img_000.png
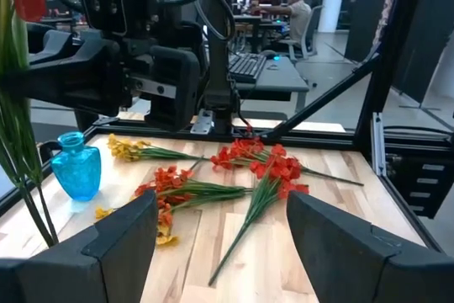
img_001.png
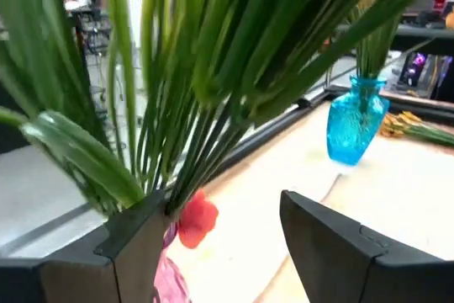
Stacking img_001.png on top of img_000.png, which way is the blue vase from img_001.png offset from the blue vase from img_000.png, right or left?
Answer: right
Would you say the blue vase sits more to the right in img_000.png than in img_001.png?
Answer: no
